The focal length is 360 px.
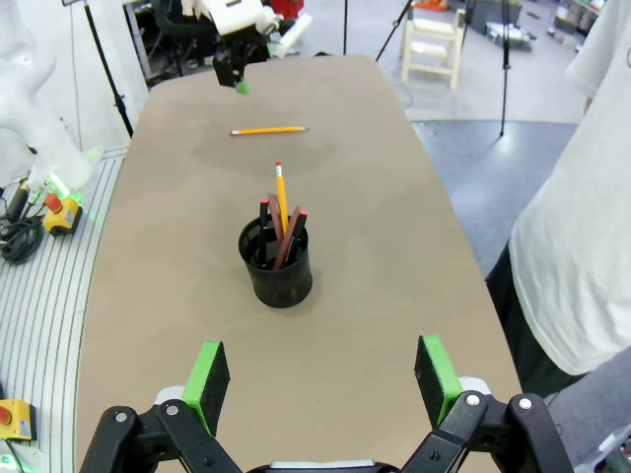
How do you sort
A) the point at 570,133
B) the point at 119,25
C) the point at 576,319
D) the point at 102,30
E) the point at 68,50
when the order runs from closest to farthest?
the point at 576,319, the point at 68,50, the point at 102,30, the point at 119,25, the point at 570,133

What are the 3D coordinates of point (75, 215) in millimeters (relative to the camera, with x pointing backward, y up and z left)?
(-734, 77, 585)

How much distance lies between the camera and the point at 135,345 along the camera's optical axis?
442mm

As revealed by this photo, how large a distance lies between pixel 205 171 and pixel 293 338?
0.357 m

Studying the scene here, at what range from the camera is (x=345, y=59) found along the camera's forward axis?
858 millimetres

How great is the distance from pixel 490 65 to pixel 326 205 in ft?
10.030

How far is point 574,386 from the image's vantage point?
1.169 meters

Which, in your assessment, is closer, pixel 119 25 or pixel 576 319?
pixel 576 319

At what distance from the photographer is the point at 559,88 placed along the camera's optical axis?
2.543 meters

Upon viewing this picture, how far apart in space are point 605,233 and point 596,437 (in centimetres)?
131.7

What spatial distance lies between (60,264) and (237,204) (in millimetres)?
486

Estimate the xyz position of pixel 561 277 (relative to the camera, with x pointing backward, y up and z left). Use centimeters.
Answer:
(-46.8, -4.7, -38.4)

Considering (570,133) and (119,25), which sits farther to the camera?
(570,133)

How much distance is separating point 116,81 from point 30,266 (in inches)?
48.19

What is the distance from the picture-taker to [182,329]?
45.6cm

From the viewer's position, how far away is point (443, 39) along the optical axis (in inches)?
110.53

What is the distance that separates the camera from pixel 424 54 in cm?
245.8

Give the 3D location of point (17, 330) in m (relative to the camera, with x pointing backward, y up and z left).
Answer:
(-0.584, -0.187, 0.668)

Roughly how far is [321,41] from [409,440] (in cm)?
324.3

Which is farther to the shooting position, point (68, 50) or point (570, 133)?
point (570, 133)

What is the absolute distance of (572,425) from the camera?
1.070 m

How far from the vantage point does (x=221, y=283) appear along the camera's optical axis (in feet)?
1.624

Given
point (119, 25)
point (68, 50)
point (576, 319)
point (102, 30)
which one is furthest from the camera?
point (119, 25)
